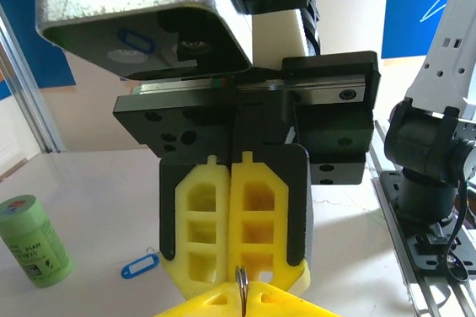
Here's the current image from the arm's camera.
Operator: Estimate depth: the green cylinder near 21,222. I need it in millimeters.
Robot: Its depth is about 358 mm.
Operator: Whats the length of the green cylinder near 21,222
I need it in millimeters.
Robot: Probably 113 mm.
